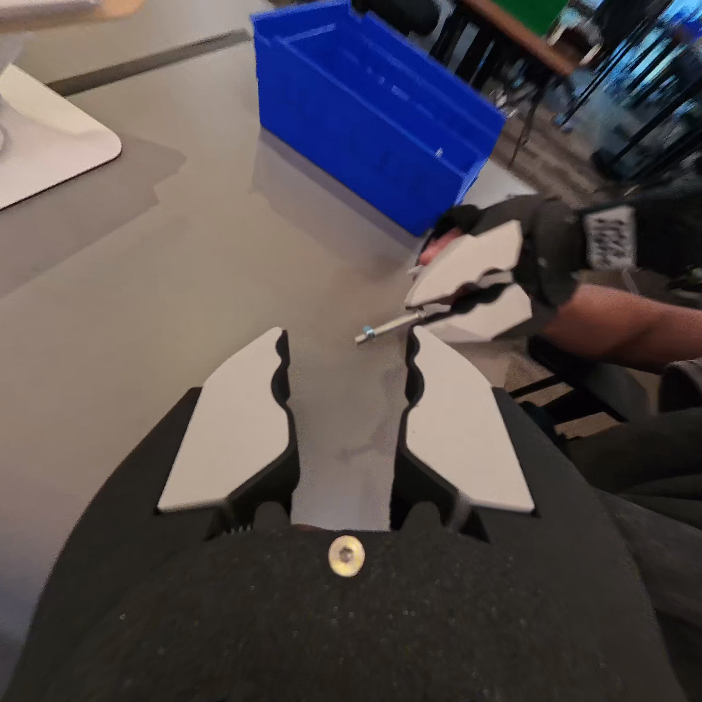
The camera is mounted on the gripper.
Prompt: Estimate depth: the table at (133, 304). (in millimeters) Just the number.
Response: 249

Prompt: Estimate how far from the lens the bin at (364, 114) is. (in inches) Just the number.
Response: 12.4

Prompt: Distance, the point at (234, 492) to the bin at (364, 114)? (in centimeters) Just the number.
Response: 38.1

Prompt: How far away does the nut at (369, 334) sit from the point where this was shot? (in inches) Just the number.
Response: 10.9

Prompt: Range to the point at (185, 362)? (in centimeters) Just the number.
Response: 24.4

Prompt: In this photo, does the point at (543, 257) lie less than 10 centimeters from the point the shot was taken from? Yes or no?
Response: no

